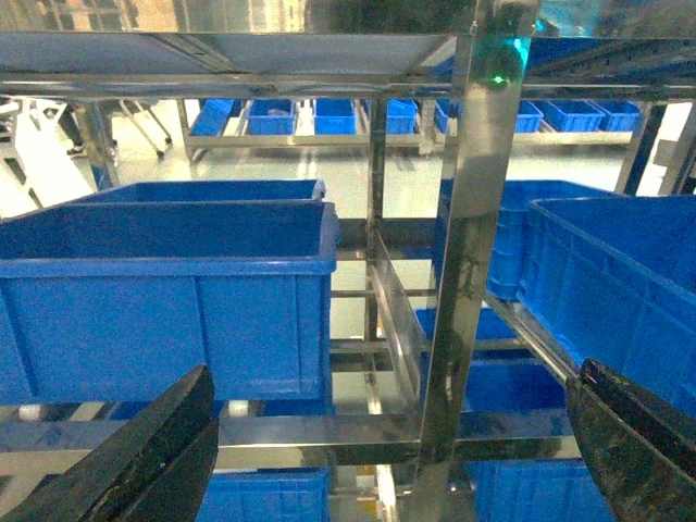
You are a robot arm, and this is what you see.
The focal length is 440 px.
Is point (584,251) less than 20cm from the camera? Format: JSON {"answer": false}
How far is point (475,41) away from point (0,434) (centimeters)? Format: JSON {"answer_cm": 57.8}
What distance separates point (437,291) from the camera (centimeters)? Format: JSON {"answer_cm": 35.9}
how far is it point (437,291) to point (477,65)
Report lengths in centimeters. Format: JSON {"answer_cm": 16.9}
